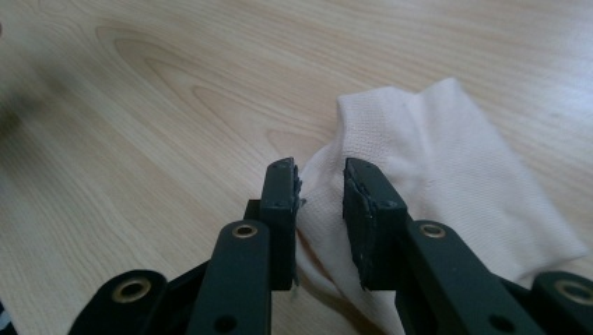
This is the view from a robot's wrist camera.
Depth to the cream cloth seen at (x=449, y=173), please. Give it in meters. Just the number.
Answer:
0.099
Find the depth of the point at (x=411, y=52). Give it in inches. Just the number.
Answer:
6.6
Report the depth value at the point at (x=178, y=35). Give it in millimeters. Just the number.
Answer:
206
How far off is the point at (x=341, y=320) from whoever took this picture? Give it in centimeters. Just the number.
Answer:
10.2
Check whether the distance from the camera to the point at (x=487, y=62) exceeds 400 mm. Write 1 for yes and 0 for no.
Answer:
0
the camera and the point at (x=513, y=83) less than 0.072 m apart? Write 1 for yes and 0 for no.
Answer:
0
